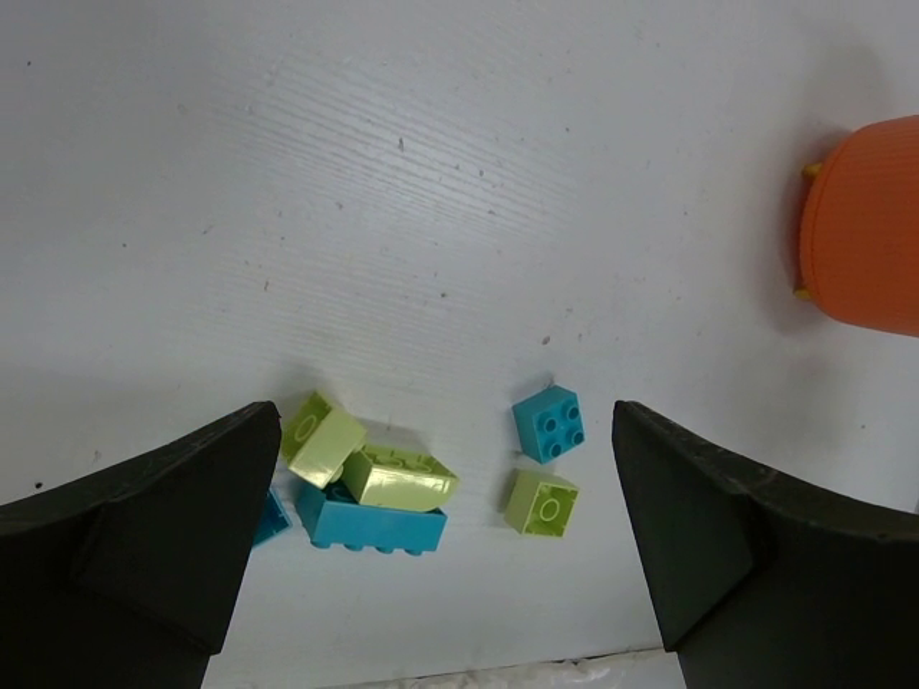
Q1. Always grabbing the rightmost remaining item in view, which of the small teal brick at (550, 427) or the lime brick at (323, 434) gets picked second?
A: the small teal brick B: the lime brick
A1. B

Q2. Would choosing the lime brick at (323, 434) be an error if the request was for whichever of the lime brick at (323, 434) and the small teal brick at (550, 427) is further left in the image?
A: no B: yes
A2. A

